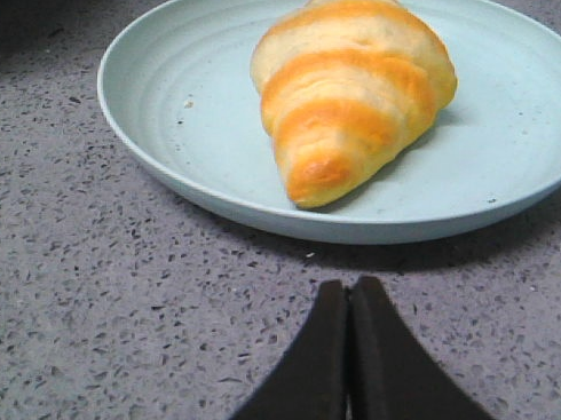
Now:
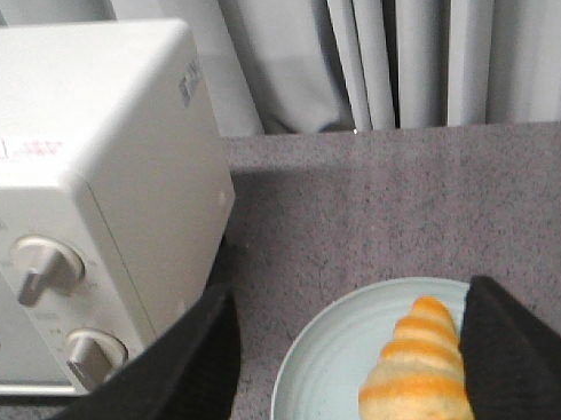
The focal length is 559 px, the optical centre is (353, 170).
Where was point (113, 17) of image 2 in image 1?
out of view
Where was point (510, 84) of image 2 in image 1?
out of view
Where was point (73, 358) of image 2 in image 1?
out of view
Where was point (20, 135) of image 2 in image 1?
out of view
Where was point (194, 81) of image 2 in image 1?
out of view
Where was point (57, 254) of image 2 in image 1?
out of view
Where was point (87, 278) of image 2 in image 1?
out of view
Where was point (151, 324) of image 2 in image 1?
out of view
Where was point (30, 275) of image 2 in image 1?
out of view
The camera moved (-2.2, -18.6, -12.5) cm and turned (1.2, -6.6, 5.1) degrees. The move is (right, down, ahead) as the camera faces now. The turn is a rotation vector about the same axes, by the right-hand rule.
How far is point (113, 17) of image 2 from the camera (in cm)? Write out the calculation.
Same point in image 1: out of view, so can't triangulate
Depth ≈ 65.1 cm
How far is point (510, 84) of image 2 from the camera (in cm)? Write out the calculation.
Same point in image 1: out of view, so can't triangulate
Depth ≈ 67.0 cm
